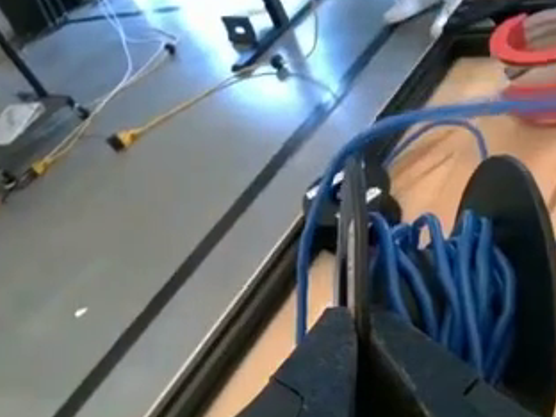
Range to the matt black plastic-looking spool at pixel x=524, y=302? Reply in plain English.
Answer:
Maybe 12.4 cm.
Point x=442, y=0 vs point x=498, y=353, which is nearer the lens? Reply in plain English.
Answer:
Point x=498, y=353 is in front.
By how much does the camera's distance to point x=293, y=89 exceed its distance to point x=444, y=27? Reply in plain English.
Answer:
Looks like 212.5 cm.
